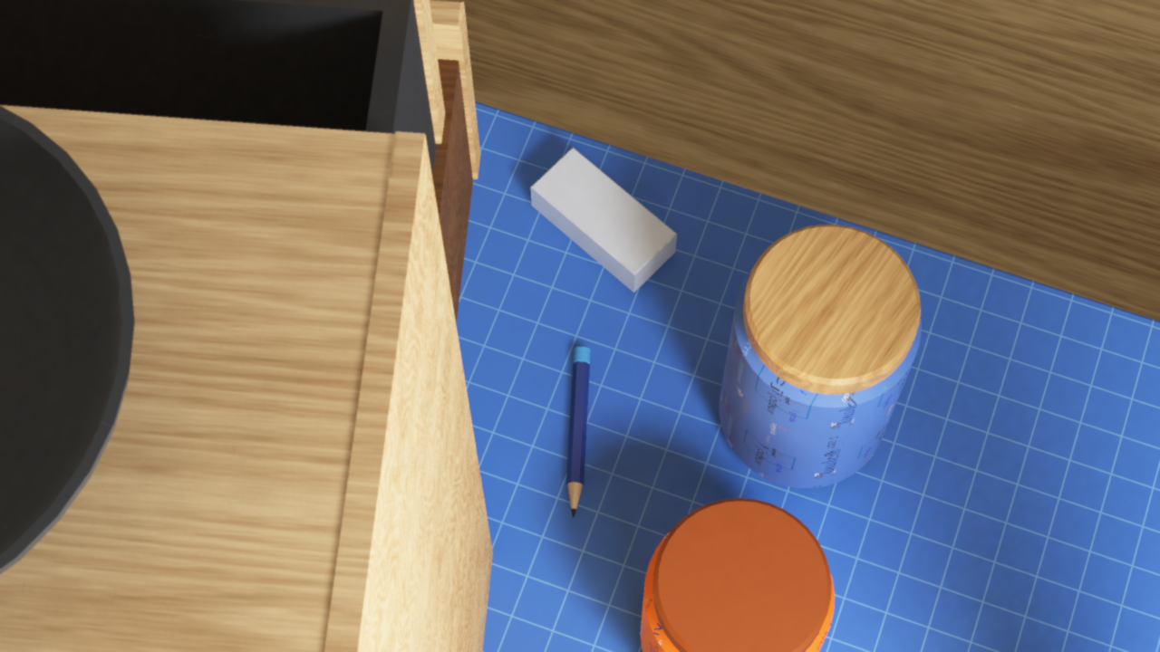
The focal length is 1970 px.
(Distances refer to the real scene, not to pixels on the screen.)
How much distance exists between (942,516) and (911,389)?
0.214 ft

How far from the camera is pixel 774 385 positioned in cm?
83.2

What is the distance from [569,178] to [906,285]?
0.696 ft

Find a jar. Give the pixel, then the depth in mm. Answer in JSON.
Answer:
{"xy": [818, 354], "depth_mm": 817}

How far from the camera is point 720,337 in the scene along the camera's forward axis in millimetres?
967

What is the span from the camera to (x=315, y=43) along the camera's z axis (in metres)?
0.620

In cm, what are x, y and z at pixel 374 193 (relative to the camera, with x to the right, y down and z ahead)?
(-5.6, -3.6, 53.8)

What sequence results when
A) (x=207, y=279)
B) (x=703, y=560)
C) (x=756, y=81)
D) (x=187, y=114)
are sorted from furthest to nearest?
(x=756, y=81)
(x=703, y=560)
(x=187, y=114)
(x=207, y=279)

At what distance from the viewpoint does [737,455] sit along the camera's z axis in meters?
0.936

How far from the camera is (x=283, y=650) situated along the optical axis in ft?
1.603

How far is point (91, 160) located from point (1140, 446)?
57.9 cm

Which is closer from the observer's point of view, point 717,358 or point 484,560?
point 484,560

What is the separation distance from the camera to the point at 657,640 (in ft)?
2.731

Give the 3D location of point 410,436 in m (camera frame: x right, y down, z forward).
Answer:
(-0.049, 0.031, 0.563)

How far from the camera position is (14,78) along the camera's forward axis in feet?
2.161

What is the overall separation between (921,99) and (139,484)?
1.449 meters

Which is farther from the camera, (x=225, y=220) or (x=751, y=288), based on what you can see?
(x=751, y=288)

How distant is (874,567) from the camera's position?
0.921 m
